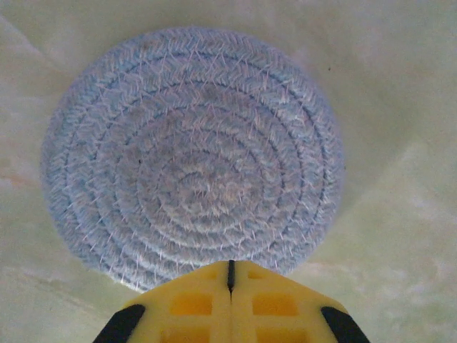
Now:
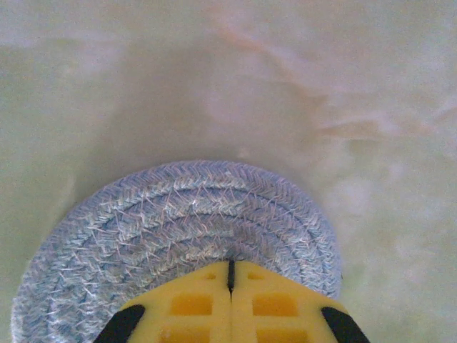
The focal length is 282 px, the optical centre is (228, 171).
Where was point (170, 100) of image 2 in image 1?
out of view
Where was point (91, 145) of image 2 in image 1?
out of view
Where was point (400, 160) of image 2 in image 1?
out of view
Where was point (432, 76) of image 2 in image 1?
out of view
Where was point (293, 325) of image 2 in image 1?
on the gripper
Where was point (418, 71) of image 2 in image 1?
out of view
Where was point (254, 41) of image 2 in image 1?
out of view
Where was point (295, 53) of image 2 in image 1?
out of view
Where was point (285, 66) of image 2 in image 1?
out of view
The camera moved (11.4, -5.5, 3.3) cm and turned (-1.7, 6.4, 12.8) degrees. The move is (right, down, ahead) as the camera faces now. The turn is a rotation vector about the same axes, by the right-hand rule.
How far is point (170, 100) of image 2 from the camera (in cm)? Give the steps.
Same point in image 1: out of view, so can't triangulate
Depth ≈ 7.9 cm
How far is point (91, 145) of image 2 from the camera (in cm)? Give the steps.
Same point in image 1: out of view, so can't triangulate
Depth ≈ 7.7 cm
